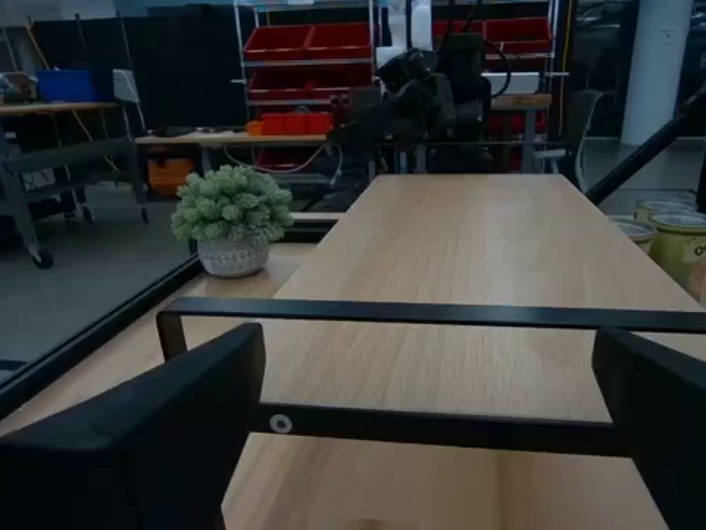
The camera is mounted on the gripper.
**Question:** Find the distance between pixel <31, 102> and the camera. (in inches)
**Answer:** About 131.2 inches.

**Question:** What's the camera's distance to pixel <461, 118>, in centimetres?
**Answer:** Depth: 59.9 centimetres.

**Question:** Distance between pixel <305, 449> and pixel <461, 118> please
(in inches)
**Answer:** Close to 17.5 inches.

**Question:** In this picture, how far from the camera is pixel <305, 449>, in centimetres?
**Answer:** Close to 34.2 centimetres.

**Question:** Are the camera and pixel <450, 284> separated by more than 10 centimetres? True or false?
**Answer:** true

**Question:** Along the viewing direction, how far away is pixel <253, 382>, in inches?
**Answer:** Approximately 3.9 inches.

